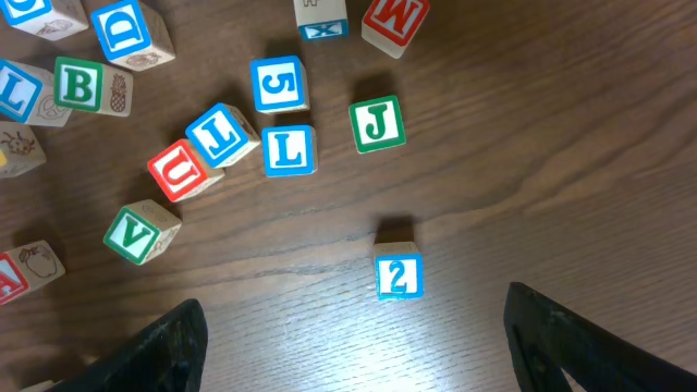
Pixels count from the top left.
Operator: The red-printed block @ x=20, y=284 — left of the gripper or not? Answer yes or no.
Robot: Yes.
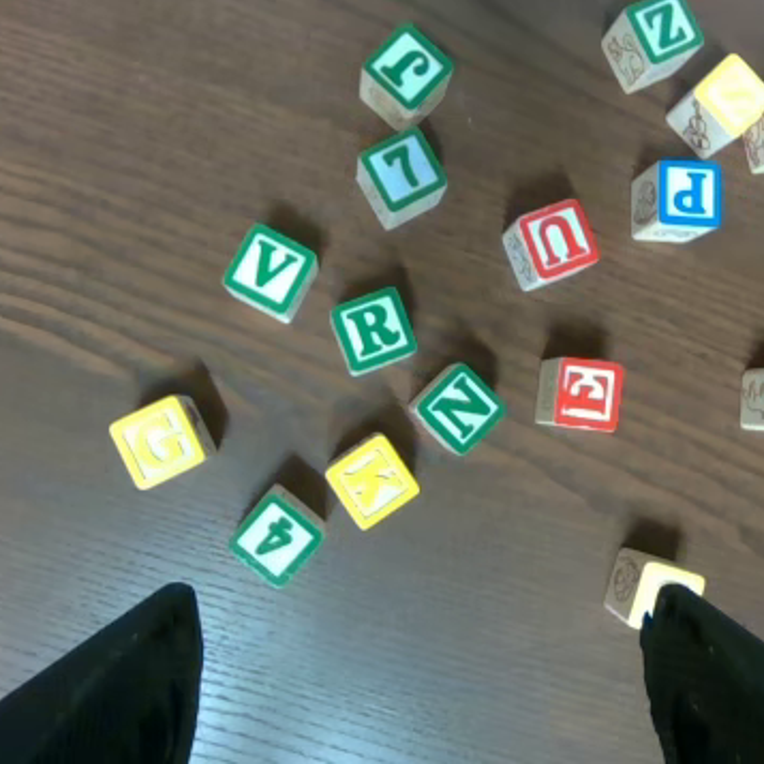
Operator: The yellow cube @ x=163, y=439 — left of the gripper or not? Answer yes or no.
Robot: Yes.
